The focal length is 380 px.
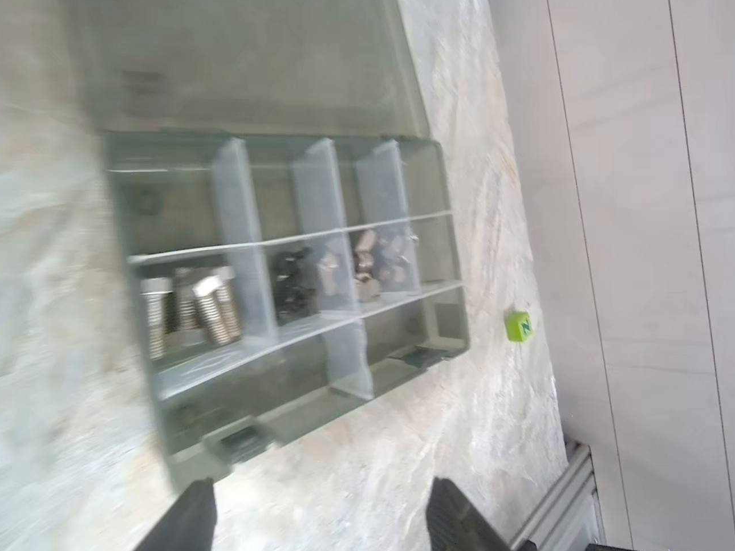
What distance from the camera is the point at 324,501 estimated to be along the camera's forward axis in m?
0.33

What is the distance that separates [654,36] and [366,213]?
1.451 feet

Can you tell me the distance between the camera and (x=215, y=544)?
0.27 m

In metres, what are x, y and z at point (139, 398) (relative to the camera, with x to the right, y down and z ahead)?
(-0.152, 0.076, 0.237)

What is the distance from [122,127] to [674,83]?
24.12 inches

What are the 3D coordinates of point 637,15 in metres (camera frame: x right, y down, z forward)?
(0.330, -0.303, 0.523)

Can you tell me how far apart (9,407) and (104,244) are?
0.328 ft

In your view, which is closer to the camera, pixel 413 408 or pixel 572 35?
pixel 413 408

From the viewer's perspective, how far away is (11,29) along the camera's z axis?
20.2 cm

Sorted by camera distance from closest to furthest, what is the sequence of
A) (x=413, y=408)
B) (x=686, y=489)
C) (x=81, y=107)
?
(x=81, y=107) < (x=413, y=408) < (x=686, y=489)

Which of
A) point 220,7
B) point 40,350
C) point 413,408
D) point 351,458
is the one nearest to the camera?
point 40,350

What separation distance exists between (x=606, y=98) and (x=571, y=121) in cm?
4.6

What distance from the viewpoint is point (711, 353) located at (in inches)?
21.65

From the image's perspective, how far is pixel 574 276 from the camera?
2.098 ft

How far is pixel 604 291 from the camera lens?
618 mm

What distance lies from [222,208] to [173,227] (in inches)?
1.44

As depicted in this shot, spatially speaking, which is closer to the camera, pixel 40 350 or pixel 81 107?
pixel 40 350

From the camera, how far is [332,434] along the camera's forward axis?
0.34 m

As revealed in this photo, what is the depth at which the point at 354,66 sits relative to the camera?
382 mm

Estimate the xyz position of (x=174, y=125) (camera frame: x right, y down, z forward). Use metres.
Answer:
(-0.140, -0.101, 0.260)

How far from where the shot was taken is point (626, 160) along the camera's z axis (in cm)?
56.4

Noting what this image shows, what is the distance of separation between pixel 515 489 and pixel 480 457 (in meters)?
0.10
